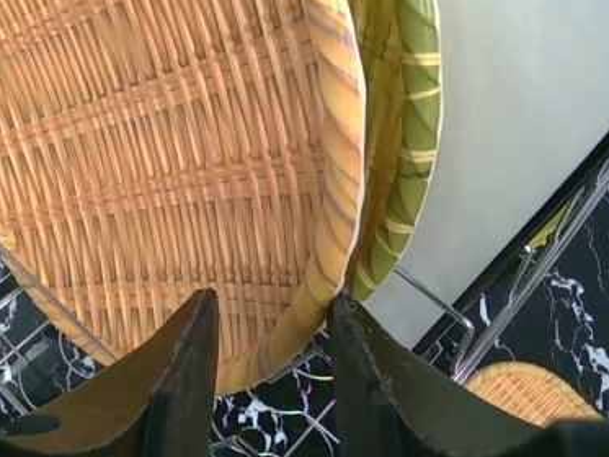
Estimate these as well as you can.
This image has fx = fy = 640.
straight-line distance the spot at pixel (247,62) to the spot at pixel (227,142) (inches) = 1
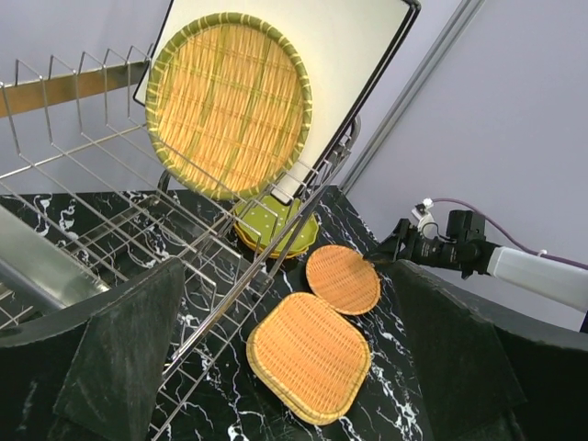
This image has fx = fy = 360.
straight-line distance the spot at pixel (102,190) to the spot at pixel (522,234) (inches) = 34
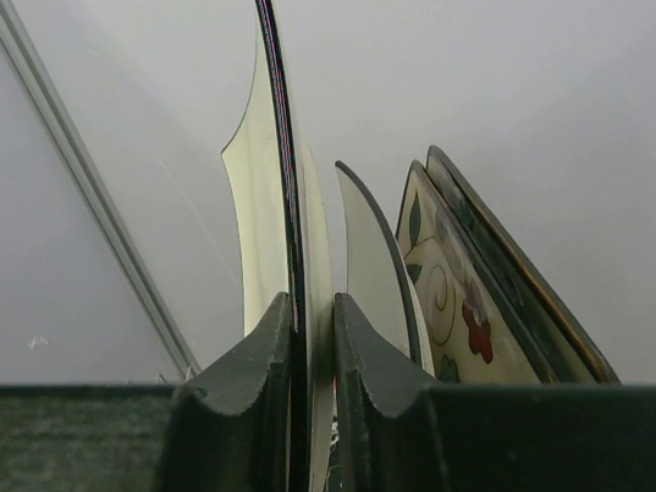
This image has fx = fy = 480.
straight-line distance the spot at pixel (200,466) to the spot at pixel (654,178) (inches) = 17
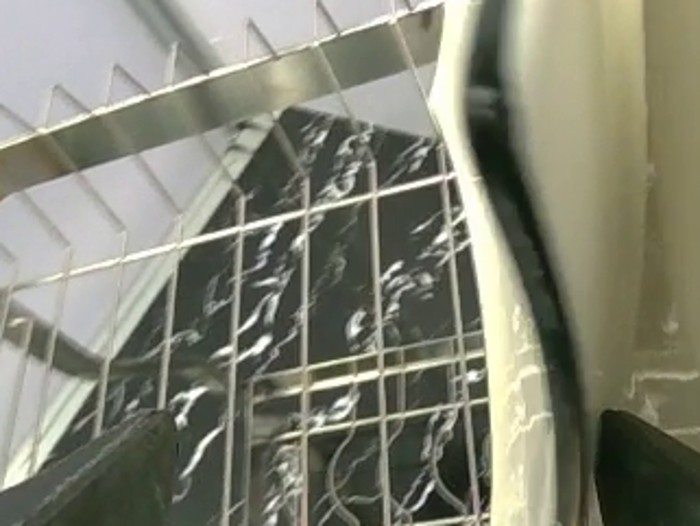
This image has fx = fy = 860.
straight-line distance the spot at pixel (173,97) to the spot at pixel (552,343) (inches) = 12
